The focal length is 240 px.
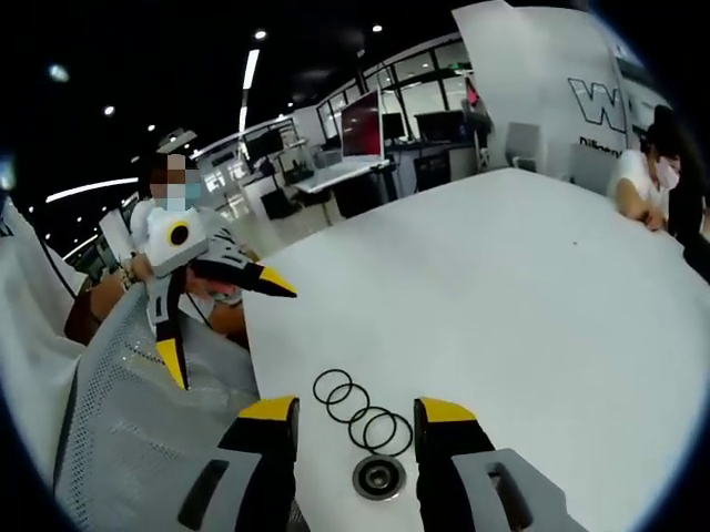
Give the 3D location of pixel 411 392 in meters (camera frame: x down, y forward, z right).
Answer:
(0.105, 0.207, 0.052)

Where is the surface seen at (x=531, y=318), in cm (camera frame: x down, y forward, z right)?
(4.2, 22.8, 21.4)

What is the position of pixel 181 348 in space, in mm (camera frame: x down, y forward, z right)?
(60, 169, -165)

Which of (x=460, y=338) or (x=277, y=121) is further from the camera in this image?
(x=277, y=121)

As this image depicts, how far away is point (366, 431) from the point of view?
185 mm

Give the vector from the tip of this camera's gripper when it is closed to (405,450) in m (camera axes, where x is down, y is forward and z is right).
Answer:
(0.080, 0.036, 0.037)

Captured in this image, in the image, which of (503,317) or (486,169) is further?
(486,169)

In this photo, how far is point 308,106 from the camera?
4.16 meters

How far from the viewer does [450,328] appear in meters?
0.26

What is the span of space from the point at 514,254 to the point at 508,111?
2.22m

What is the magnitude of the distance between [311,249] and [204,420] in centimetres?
40.6

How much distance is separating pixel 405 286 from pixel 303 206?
12.227ft

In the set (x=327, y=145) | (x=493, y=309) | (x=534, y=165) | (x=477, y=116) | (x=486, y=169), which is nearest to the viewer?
(x=493, y=309)

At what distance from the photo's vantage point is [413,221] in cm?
51.2

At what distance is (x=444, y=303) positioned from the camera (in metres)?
0.29

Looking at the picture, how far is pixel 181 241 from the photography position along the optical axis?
0.19 meters

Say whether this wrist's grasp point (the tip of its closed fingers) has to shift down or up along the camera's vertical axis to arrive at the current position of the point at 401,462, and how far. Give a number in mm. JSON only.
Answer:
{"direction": "down", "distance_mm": 88}

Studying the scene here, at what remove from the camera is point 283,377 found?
0.26 metres

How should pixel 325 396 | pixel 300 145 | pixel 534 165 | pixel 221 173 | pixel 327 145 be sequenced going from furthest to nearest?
pixel 327 145
pixel 221 173
pixel 300 145
pixel 534 165
pixel 325 396

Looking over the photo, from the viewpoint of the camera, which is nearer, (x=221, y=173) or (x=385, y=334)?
(x=385, y=334)

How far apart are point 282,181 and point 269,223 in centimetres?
87.4

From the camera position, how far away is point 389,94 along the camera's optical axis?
126.15 inches

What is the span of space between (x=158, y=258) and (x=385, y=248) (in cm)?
37.0

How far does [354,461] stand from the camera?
16.2 centimetres

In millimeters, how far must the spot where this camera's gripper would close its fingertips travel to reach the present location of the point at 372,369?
118

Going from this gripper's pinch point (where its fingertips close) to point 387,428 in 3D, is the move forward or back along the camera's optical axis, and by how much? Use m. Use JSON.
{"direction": "forward", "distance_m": 0.057}

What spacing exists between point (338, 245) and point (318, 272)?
3.82 inches
